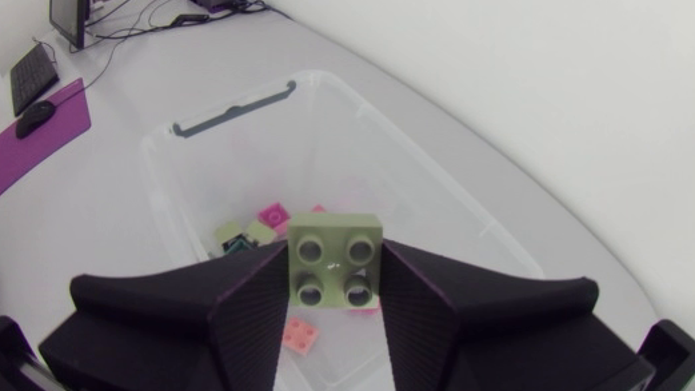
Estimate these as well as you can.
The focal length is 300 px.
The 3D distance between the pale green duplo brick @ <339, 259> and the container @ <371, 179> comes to 18.2 cm.
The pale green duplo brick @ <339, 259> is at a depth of 10.0 cm.
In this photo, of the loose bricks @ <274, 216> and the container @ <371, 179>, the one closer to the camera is the container.
